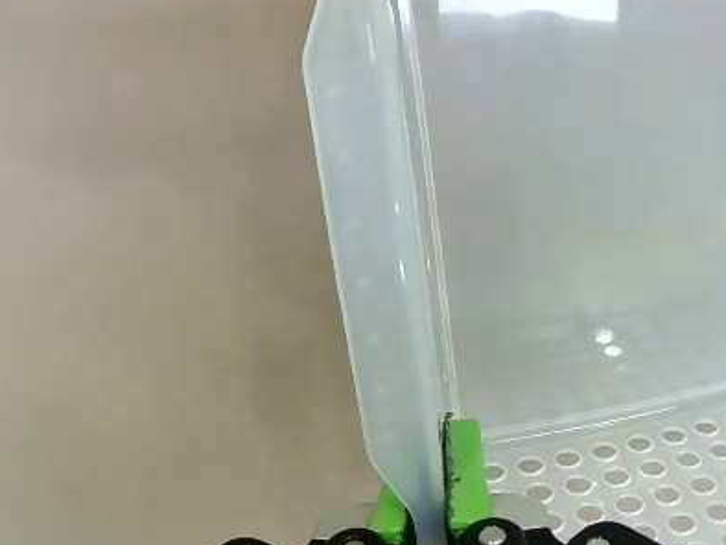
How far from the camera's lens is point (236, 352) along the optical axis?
0.21m

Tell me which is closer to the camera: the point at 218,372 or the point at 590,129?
the point at 590,129

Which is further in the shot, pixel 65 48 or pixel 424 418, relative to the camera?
pixel 65 48

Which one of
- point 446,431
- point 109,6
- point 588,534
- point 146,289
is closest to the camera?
point 588,534

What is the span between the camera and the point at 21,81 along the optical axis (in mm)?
188

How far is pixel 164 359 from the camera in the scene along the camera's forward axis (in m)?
0.22

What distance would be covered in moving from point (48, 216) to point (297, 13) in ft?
0.34

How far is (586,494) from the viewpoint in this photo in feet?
0.61

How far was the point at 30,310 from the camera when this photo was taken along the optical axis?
0.21m

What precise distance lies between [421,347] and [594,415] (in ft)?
0.42

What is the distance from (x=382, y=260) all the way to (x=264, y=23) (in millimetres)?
106

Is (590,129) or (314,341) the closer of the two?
(590,129)

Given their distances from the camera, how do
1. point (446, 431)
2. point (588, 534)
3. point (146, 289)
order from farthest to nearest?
point (146, 289), point (446, 431), point (588, 534)

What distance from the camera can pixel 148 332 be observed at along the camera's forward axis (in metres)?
0.21

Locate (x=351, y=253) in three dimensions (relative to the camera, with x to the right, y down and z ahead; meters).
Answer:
(-0.002, -0.003, 0.103)

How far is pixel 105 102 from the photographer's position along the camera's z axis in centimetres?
18.9

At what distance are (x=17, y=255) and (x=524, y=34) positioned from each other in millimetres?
176

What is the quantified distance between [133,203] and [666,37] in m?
0.17

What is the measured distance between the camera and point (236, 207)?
0.647 feet

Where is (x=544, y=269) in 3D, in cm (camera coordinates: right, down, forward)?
(5.5, -0.1, 19.8)

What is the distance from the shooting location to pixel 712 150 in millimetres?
182

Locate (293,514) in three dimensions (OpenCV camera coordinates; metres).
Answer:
(-0.026, 0.088, 0.233)

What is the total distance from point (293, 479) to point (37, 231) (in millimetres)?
122
